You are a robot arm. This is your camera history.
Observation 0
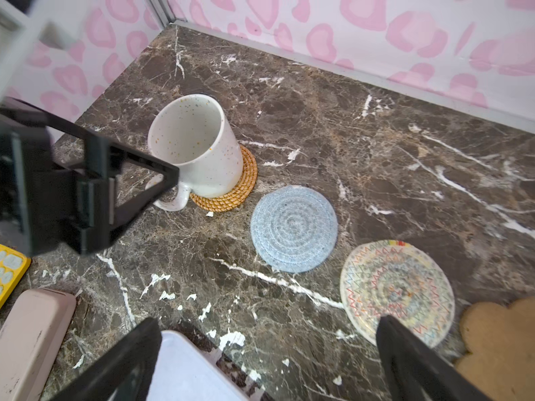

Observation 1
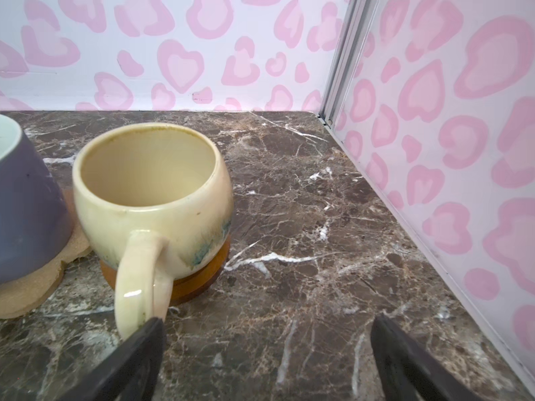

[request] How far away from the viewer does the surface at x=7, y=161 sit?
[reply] It's roughly 5.4 inches from the lens.
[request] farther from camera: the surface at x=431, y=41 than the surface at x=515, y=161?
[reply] Yes
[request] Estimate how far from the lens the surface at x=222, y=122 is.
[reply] Around 15.0 inches.
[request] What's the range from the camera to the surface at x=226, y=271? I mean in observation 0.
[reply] Somewhere near 11.1 inches.
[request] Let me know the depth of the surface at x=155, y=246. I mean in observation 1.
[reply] Approximately 4.7 inches.
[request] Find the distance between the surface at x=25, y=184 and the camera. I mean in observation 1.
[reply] Estimated at 6.0 inches.
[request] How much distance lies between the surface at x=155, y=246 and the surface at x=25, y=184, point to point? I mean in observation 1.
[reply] It comes to 4.5 inches.
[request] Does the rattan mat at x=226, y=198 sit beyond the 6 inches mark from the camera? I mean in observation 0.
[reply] Yes
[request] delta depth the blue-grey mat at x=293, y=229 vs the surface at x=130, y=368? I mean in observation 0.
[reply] The gap is 8.1 inches.
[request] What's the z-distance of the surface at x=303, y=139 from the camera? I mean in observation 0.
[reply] Roughly 13.1 inches.
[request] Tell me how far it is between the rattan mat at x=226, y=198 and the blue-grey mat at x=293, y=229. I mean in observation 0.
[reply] It's about 4.1 inches.
